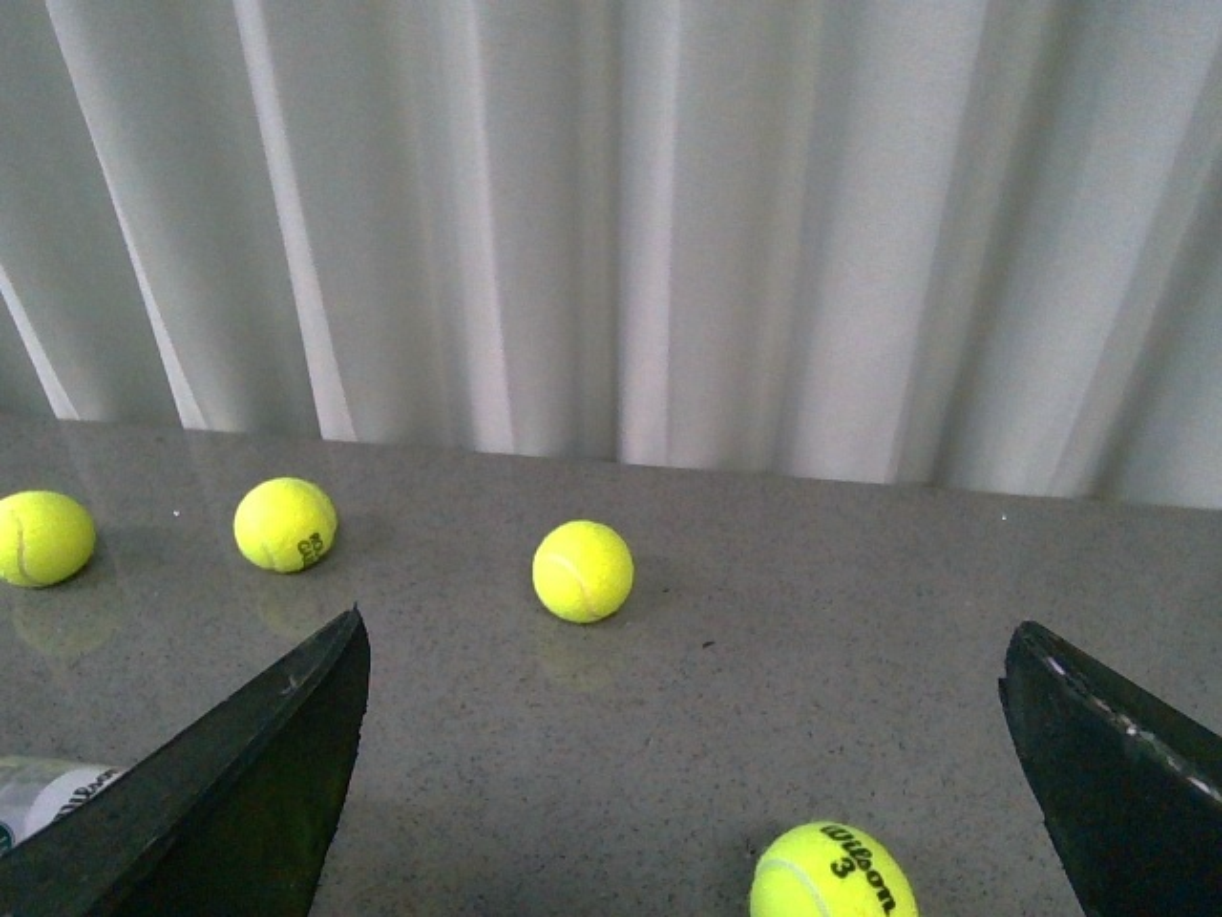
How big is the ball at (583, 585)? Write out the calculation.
True size: about 6.8 cm
Endpoints: (583, 520), (583, 621)
Apparent size = 621 - 520 = 101 px
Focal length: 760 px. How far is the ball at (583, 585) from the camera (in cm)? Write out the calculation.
Depth = focal length * true size / apparent size = 760 * 6.8 / 101 = 51.2 cm
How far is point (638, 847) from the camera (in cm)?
38.0
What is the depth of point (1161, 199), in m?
0.539
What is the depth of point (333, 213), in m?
0.623
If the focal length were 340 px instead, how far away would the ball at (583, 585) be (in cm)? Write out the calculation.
Depth = focal length * true size / apparent size = 340 * 6.8 / 101 = 22.9 cm
